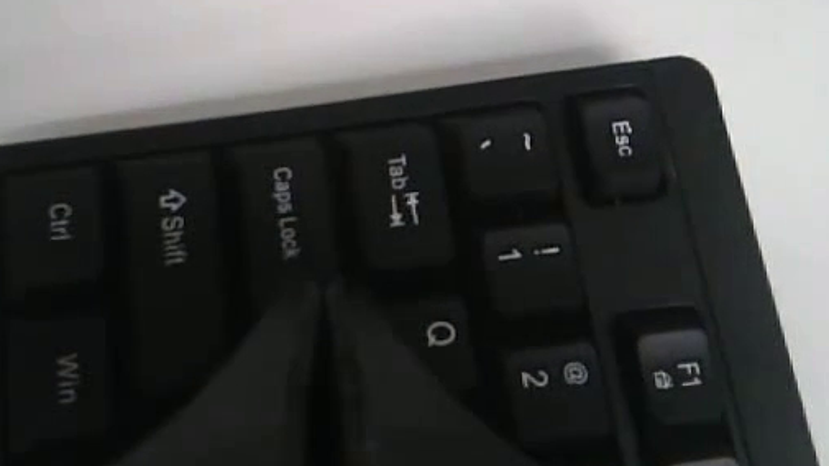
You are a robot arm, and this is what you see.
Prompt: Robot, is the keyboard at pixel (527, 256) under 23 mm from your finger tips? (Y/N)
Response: N.

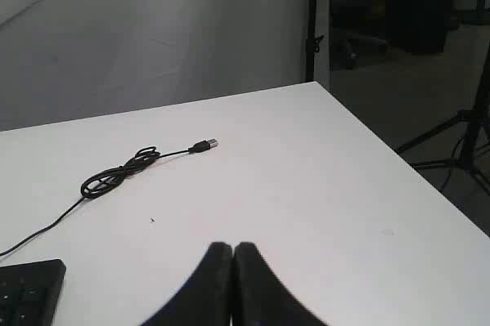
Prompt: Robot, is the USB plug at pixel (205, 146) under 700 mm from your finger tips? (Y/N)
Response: Y.

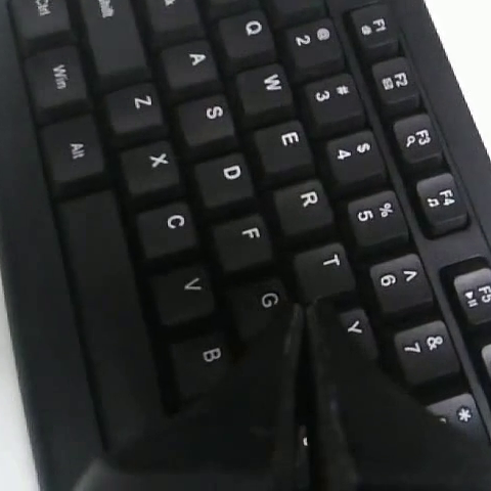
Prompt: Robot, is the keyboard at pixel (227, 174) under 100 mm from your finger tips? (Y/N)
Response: Y.

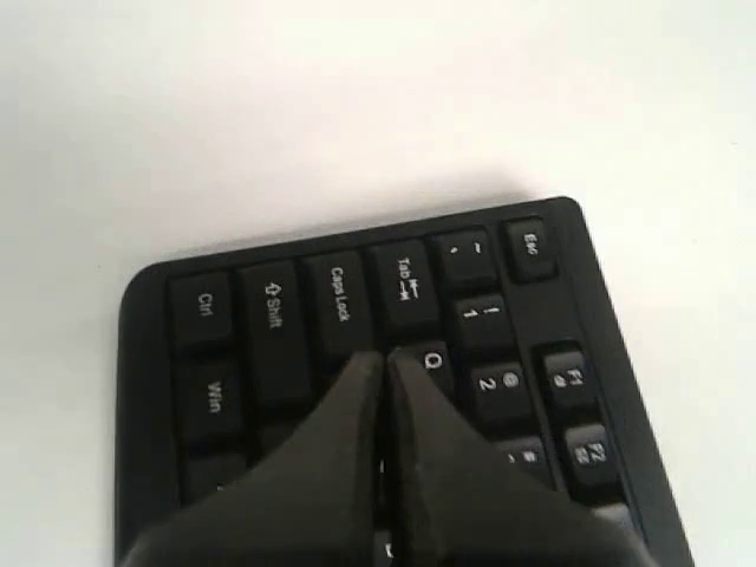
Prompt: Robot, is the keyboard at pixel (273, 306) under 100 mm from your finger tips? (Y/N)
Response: Y.

